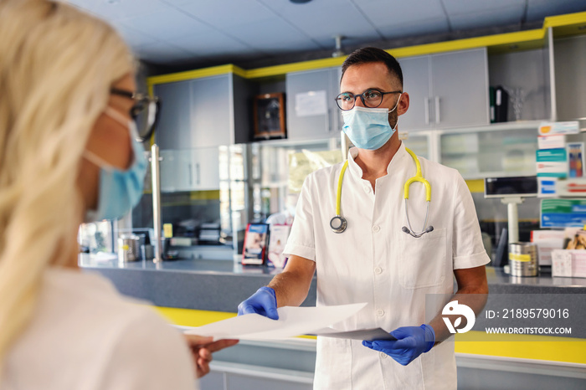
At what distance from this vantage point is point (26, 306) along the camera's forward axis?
1.37 feet

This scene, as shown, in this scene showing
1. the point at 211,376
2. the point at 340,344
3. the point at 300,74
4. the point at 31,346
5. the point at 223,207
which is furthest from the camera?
the point at 300,74

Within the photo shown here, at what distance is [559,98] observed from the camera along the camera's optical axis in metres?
3.86

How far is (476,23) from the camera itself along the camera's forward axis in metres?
4.06

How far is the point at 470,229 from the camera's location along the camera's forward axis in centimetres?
131

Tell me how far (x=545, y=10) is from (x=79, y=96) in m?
4.33

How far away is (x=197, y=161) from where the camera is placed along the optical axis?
3.60m

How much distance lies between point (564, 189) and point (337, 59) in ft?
8.50

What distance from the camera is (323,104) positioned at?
4.50 m

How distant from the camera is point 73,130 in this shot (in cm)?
45

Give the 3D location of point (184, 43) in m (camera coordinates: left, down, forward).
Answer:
(1.08, -1.50, 4.44)

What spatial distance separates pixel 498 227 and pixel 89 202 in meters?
3.40

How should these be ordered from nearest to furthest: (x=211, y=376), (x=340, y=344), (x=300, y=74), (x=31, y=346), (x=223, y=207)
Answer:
1. (x=31, y=346)
2. (x=340, y=344)
3. (x=211, y=376)
4. (x=223, y=207)
5. (x=300, y=74)

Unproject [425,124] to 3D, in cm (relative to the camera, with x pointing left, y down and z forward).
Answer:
(-123, -66, 413)

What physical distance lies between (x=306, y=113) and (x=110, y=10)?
2.01 meters

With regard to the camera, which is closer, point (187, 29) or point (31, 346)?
point (31, 346)

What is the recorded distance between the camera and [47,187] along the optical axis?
0.44 m

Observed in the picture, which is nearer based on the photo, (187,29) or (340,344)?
(340,344)

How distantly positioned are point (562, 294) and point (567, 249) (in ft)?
1.04

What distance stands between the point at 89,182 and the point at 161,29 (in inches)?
153

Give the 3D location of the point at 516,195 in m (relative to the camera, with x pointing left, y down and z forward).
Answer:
(-1.23, 0.00, 2.45)

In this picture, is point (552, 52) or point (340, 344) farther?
point (552, 52)

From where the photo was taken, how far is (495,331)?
2.01 meters
